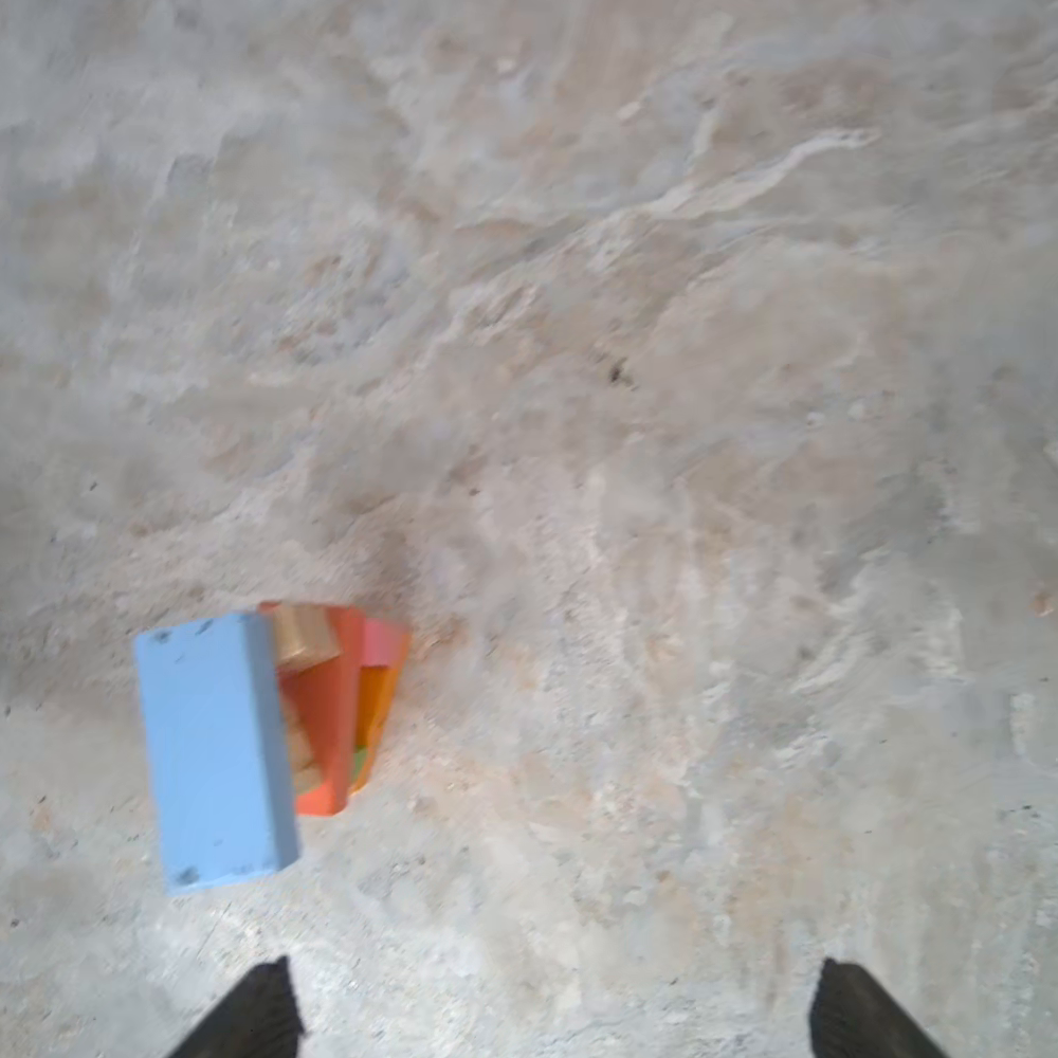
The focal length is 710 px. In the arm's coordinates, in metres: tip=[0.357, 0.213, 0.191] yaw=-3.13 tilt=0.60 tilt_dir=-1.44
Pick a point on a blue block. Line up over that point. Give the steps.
Blue block: pixel (208, 662)
Spot straight below the gripper: (581, 804)
Gap right in the picture: about -0.087 m
Gap up in the picture: about 0.046 m
Picture right, in the arm's axes = (cos(yaw), sin(yaw)) = (cos(-3.13), sin(-3.13)) = (-1.000, -0.012)
Picture up, in the arm's axes = (-sin(yaw), cos(yaw)) = (0.012, -1.000)
Move = gap right * picture right + gap up * picture up = -0.087 * (-1.000, -0.012) + 0.046 * (0.012, -1.000) = (0.088, -0.045) m
New position = tip + move = (0.357, 0.213) + (0.088, -0.045) = (0.445, 0.168) m
Distance to move = sqrt(0.088^2 + (-0.045)^2) = 0.099 m
Already lined up (within 0.02 m)? 0.099 >= 0.02, so no
